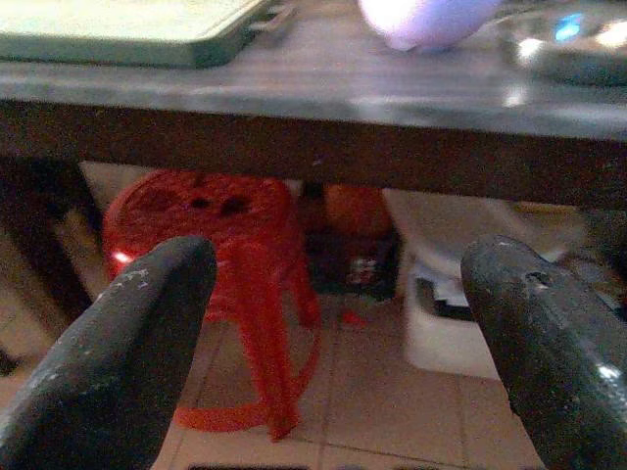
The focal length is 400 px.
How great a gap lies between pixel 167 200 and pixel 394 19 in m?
0.419

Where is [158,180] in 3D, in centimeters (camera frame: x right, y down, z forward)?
(-25.9, -9.0, 63.9)

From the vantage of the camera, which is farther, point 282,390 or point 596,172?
point 282,390

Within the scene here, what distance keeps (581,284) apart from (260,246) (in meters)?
0.495

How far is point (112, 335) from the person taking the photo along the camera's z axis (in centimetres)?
6.1

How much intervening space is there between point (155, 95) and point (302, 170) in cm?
13.5

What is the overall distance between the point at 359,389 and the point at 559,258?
1.629 feet

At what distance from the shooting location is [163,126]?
325 mm

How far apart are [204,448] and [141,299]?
0.854 m

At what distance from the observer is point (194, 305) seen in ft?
0.280

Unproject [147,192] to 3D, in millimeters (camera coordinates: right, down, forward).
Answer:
(-269, -69, 621)

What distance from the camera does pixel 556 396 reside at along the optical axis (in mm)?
64

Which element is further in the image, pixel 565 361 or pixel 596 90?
pixel 596 90

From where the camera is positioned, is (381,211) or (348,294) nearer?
(381,211)

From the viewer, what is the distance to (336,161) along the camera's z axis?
12.72 inches

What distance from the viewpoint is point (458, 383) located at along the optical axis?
89.3 cm

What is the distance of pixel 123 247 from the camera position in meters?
0.557

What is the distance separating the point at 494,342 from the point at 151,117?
31.6 centimetres

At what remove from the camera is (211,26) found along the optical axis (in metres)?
0.348

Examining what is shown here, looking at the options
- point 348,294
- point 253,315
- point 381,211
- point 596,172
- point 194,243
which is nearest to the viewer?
point 194,243

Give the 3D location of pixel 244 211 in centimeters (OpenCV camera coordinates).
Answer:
(-11.0, -3.6, 59.0)

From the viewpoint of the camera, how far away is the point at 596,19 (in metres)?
0.357

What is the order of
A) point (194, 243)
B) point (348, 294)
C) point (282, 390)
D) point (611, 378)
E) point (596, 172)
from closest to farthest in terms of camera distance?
point (611, 378), point (194, 243), point (596, 172), point (282, 390), point (348, 294)
